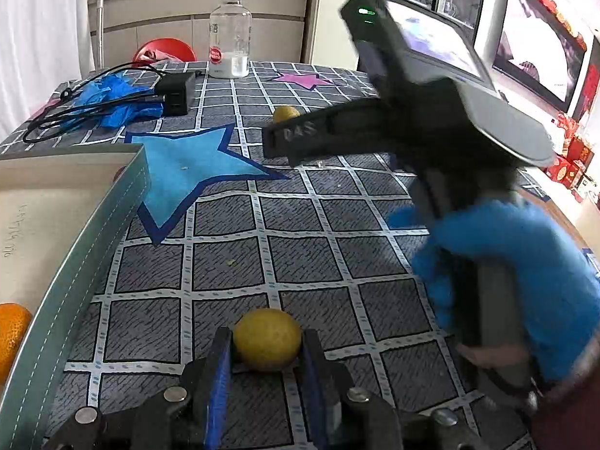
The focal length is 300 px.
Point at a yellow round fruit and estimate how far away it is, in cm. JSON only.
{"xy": [268, 333], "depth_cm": 10.8}
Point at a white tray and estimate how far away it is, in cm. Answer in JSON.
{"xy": [88, 263], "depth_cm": 12.8}
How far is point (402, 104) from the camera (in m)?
0.093
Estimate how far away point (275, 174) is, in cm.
21.8
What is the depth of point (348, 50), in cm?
118.9
